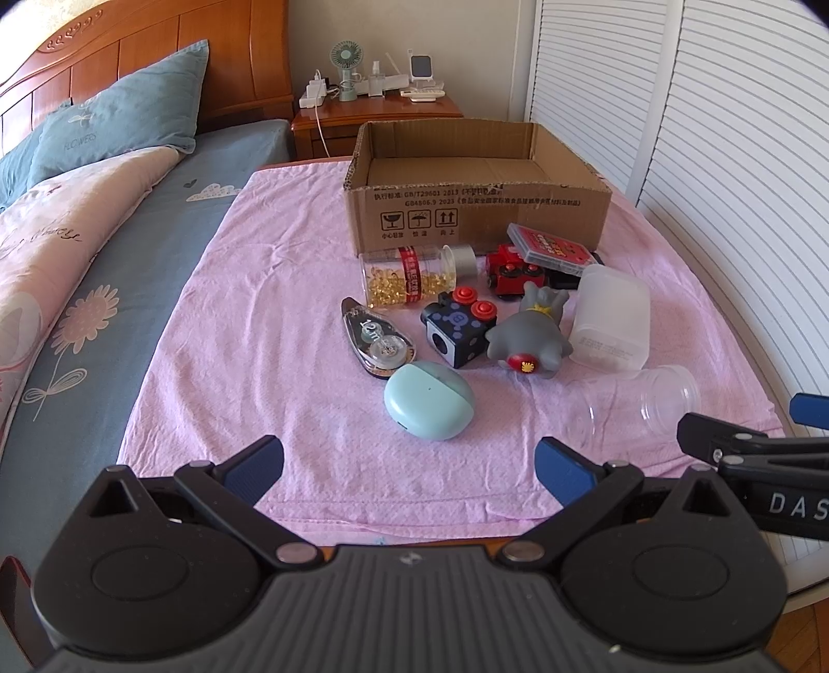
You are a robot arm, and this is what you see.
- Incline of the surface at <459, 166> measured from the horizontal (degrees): 1
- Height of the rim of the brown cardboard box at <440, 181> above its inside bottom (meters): 0.066
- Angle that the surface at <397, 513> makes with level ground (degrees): 0
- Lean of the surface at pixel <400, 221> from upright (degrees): 0
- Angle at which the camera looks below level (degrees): 48
